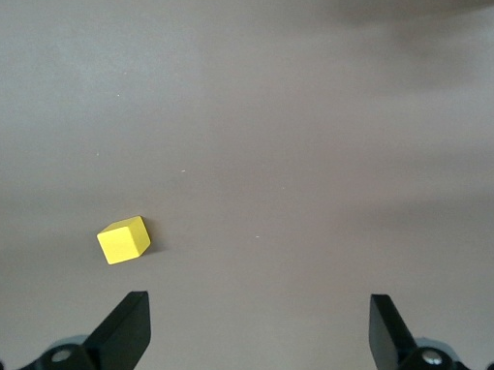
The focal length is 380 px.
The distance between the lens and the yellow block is 53 cm.
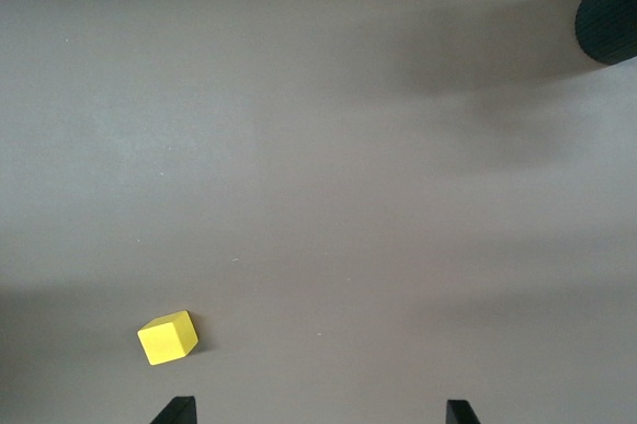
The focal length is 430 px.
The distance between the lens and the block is 53 cm.
